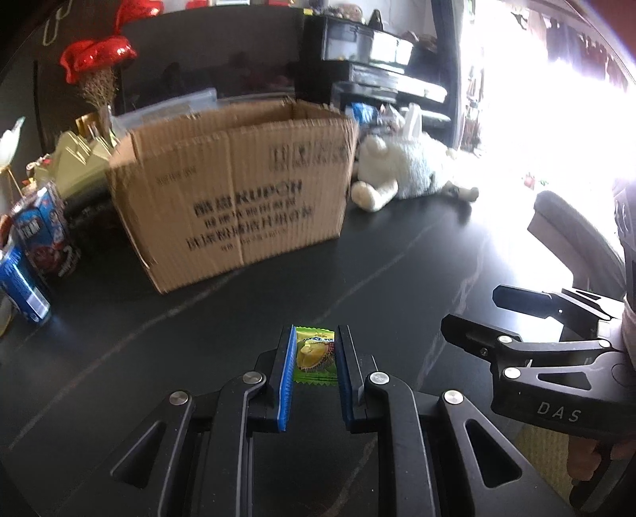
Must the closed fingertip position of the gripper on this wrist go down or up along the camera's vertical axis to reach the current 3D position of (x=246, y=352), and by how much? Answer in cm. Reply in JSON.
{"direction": "down", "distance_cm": 3.6}

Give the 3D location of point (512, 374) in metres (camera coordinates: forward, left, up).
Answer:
(0.066, -0.077, -0.041)

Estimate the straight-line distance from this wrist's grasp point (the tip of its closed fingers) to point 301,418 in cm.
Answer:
8.3

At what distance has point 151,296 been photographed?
0.740 feet

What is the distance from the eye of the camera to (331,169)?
0.751 feet

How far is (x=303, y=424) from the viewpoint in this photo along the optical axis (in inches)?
6.17

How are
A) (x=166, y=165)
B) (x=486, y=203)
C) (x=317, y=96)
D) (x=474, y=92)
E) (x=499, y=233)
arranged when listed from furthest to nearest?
(x=474, y=92) → (x=317, y=96) → (x=486, y=203) → (x=499, y=233) → (x=166, y=165)

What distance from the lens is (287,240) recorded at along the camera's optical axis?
270 millimetres

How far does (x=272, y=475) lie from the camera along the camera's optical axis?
0.413 ft

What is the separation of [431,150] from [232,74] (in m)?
1.449

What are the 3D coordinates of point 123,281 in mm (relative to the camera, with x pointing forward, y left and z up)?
(234, 237, -14)

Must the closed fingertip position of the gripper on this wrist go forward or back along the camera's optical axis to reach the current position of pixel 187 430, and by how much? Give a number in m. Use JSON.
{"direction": "back", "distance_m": 0.078}

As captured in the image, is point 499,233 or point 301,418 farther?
point 499,233

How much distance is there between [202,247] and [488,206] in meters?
0.579

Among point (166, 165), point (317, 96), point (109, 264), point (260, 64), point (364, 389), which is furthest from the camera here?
point (317, 96)

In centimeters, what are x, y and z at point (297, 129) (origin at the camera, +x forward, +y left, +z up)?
(18.0, 1.4, 11.7)

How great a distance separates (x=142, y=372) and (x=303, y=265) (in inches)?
8.03

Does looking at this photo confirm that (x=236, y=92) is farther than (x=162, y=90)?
Yes

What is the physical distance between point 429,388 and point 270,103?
377 mm

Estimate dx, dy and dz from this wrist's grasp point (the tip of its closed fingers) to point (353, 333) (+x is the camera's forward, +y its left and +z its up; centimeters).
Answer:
(8.5, -3.5, -2.3)

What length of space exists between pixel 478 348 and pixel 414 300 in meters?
0.148

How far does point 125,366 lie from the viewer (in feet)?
0.542

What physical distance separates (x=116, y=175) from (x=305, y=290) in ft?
0.673

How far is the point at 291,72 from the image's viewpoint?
1284mm

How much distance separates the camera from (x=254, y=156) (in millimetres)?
181

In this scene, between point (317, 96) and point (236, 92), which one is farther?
point (317, 96)

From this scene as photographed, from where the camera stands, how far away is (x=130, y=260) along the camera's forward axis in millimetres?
259
